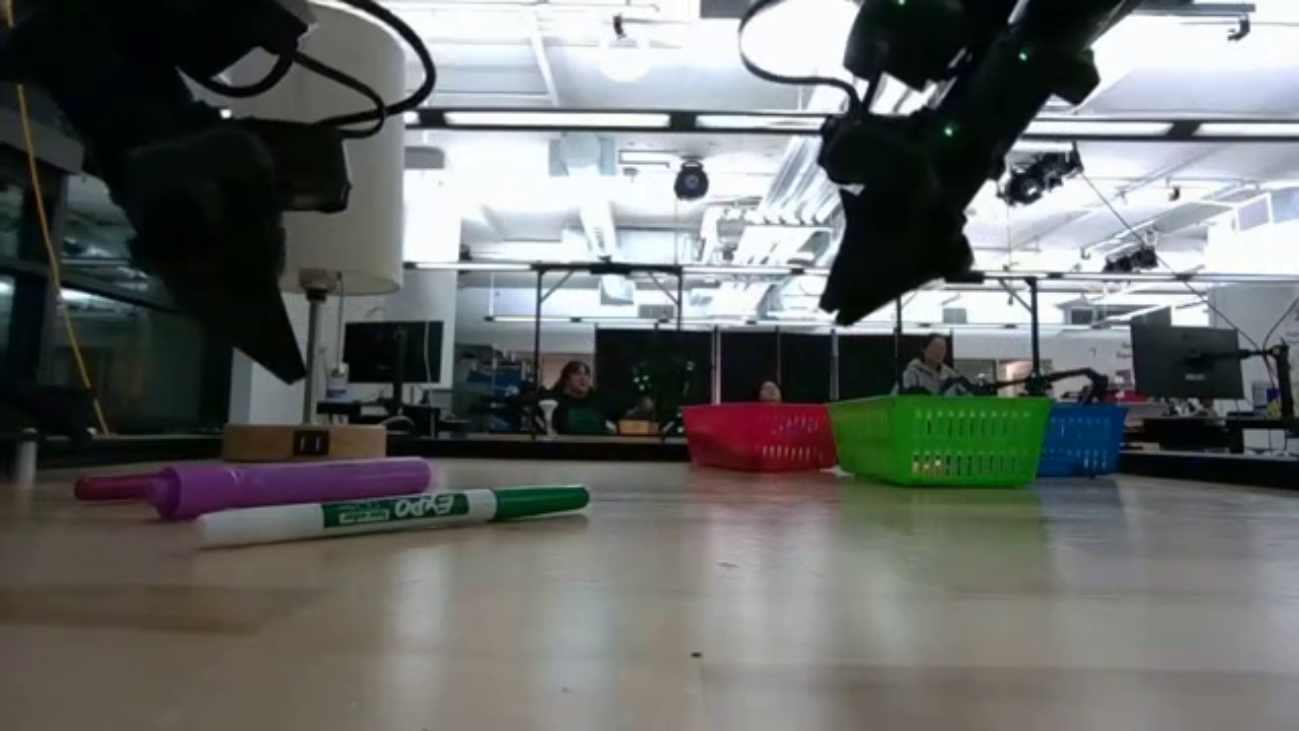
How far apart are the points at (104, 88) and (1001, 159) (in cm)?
50.3
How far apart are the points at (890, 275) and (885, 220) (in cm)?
7.7
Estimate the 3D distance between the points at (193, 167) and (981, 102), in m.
0.43
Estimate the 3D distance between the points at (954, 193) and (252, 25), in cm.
40.3
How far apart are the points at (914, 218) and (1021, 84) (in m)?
0.10
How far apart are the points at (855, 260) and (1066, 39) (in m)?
0.19
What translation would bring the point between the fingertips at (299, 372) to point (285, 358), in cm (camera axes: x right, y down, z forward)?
-0.4, -0.8, -0.8
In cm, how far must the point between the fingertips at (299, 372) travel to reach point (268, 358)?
1.7
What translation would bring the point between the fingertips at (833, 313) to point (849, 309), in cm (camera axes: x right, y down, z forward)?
1.5, -0.4, 1.2
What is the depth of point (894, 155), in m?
0.37
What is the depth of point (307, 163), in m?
0.36
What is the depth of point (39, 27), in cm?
31.5
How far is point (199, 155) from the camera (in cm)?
27.2
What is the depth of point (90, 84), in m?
0.32
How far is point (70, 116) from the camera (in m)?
0.32
